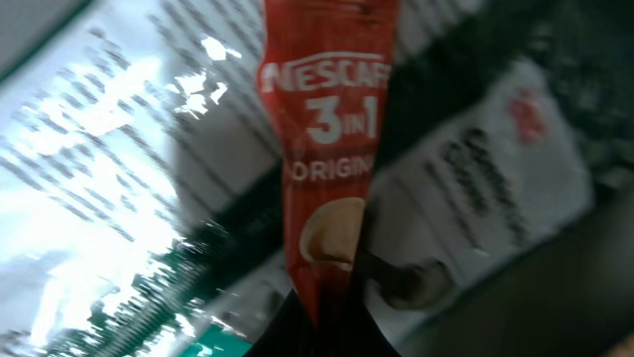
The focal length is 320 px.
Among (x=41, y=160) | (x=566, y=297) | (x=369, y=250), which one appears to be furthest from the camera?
(x=566, y=297)

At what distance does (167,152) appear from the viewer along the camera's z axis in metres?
0.075

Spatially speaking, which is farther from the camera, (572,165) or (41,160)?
(572,165)

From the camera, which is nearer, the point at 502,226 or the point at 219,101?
the point at 219,101

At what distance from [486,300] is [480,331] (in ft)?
0.042

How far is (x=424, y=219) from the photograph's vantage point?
0.092 m

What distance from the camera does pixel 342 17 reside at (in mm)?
70

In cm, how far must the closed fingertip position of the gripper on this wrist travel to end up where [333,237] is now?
2.6

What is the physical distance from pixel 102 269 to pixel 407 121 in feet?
0.285

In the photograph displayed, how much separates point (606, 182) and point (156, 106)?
0.133m

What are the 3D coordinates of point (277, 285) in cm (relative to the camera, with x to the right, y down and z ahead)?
(-1.2, 3.0, 9.0)

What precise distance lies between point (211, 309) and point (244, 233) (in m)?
0.025

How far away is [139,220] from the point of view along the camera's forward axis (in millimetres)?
79

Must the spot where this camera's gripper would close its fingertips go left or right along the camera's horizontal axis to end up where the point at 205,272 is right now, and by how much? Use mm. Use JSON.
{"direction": "left", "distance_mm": 30}

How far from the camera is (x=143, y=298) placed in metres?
0.086

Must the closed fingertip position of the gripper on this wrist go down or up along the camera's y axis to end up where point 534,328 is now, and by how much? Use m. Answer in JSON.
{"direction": "down", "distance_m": 0.022}

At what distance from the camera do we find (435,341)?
0.377ft

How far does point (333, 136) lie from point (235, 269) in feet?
0.147

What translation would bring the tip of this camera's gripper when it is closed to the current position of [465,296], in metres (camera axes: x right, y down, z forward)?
(0.051, 0.006, 0.014)

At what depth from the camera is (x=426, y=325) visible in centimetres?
11.1

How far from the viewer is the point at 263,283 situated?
0.089 meters

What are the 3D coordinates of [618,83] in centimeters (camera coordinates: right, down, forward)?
(8.5, -2.7, 9.1)

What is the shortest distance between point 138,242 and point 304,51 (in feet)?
0.204

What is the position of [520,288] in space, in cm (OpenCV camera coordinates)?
(7.1, 3.9, 11.3)

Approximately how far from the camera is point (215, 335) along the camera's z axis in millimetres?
92

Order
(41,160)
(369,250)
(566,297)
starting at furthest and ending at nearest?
(566,297) → (369,250) → (41,160)

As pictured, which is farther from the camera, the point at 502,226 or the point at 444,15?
the point at 502,226
